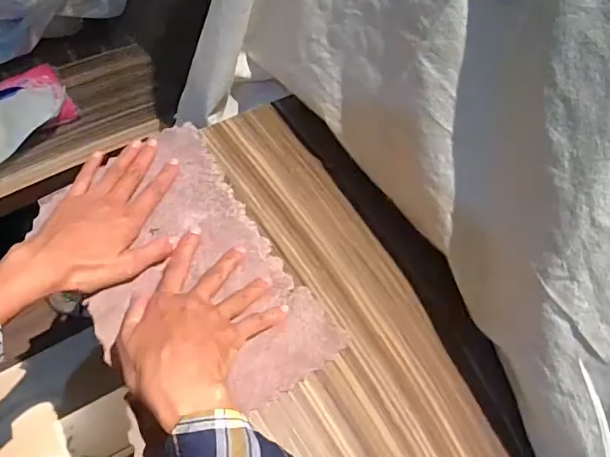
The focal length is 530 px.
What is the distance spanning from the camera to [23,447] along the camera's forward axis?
2.998 feet

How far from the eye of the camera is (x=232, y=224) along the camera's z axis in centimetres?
47.1

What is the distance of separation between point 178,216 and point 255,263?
0.264ft

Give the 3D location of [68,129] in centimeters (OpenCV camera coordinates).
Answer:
(-30.2, -13.9, 64.0)

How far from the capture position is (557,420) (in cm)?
39.2

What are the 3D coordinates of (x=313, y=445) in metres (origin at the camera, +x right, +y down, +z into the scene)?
(0.014, 0.171, 0.401)

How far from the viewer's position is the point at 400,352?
0.47m

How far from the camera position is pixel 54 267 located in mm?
354

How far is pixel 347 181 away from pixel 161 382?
0.32 meters

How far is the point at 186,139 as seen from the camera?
50.5cm

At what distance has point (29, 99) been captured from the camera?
0.60 metres

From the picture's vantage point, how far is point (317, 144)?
56.1 centimetres

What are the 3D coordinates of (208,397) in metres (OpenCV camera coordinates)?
(-0.057, 0.103, 0.306)

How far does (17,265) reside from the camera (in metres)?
0.33

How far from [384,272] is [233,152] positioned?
0.19m
